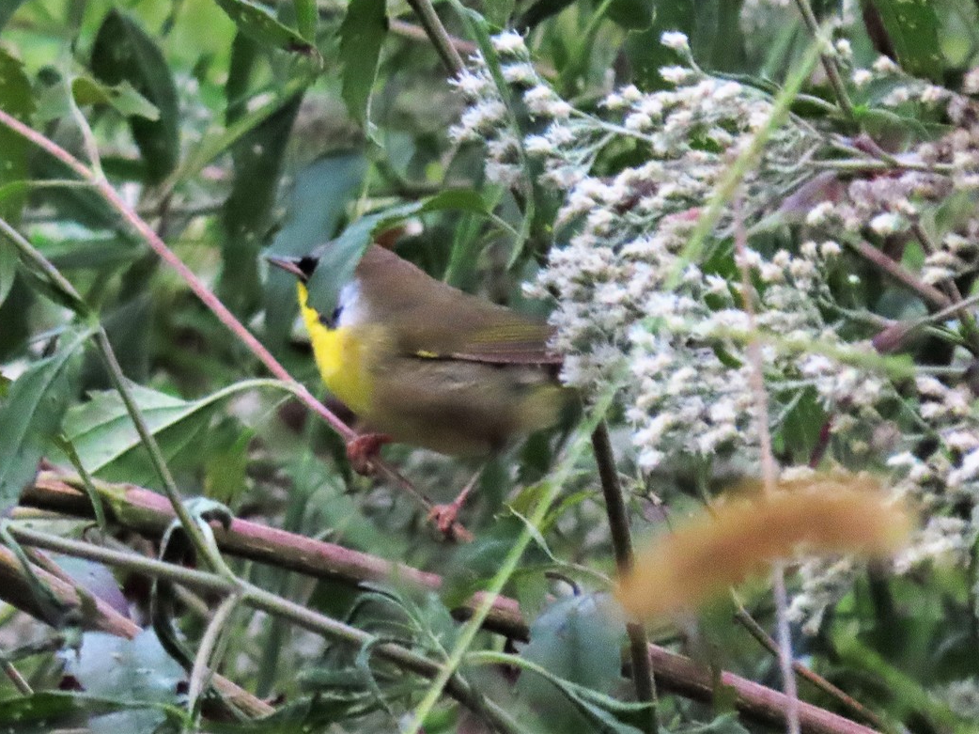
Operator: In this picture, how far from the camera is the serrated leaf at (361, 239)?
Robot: about 57.8 cm
